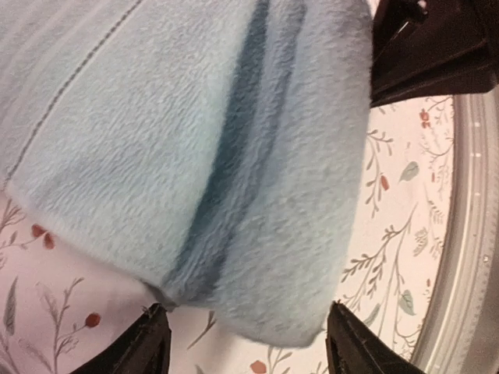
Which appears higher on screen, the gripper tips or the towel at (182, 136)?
the towel at (182, 136)
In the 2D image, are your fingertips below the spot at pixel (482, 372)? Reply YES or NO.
NO
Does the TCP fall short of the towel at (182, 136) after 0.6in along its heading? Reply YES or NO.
YES
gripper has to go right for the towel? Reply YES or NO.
NO
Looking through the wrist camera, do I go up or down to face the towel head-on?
up
